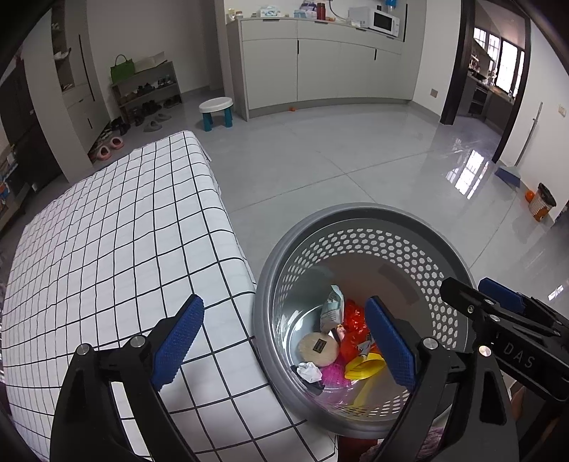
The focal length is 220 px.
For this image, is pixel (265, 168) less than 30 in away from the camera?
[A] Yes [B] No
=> B
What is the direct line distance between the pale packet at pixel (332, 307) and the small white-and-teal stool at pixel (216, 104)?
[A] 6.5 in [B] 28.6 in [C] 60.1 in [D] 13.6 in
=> C
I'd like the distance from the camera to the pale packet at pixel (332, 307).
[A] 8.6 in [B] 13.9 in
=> B
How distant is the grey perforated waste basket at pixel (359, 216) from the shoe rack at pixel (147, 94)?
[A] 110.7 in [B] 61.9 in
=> A
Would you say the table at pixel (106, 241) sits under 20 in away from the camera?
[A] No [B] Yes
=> B
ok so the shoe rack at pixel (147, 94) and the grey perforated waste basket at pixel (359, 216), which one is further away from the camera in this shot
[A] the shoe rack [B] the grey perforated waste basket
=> A
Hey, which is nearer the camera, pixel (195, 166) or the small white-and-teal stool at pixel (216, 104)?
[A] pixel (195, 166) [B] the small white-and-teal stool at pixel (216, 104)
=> A
